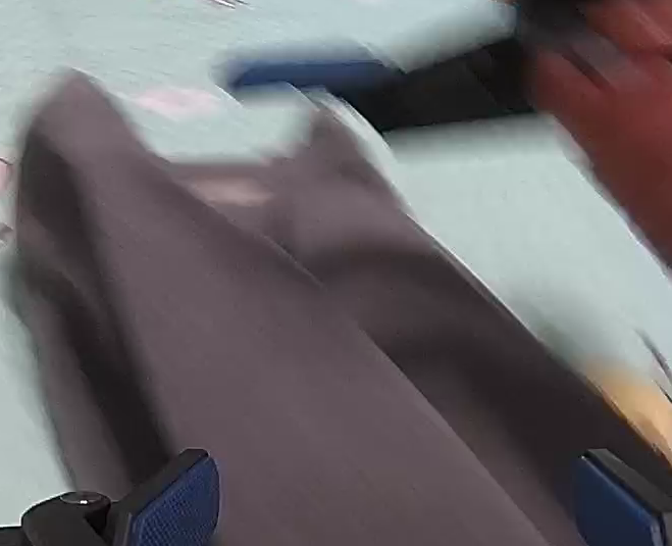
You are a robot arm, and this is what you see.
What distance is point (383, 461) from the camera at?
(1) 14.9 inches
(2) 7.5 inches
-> (2)
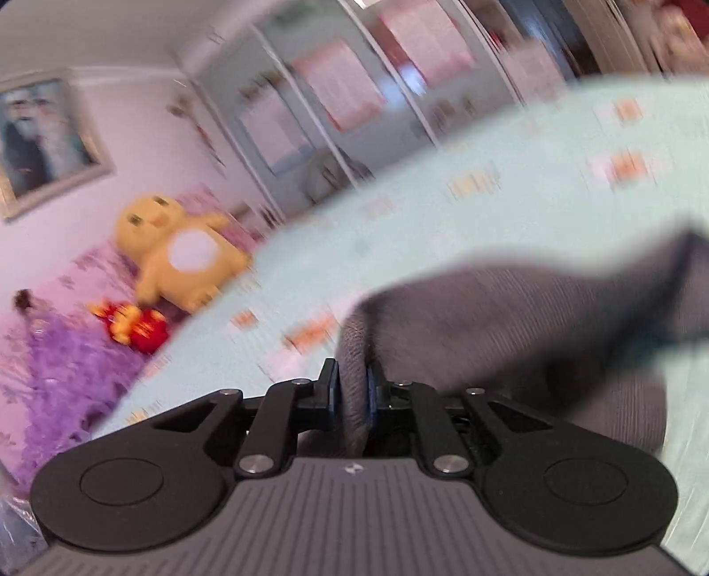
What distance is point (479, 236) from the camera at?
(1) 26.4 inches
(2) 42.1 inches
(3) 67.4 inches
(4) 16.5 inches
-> (4)
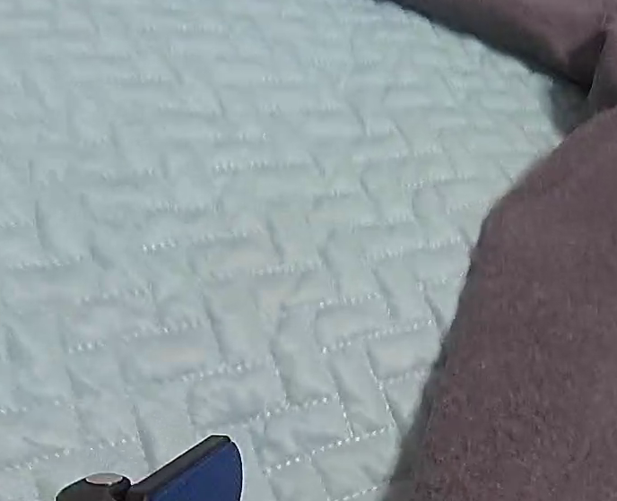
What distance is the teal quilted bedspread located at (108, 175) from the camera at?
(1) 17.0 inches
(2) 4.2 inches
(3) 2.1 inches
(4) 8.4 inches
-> (4)
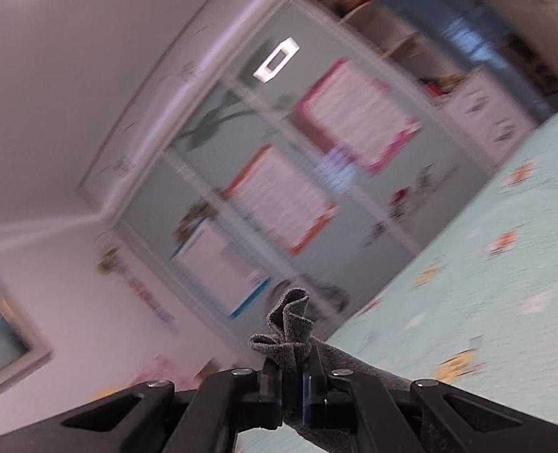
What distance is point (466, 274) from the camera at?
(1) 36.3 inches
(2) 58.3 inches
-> (1)
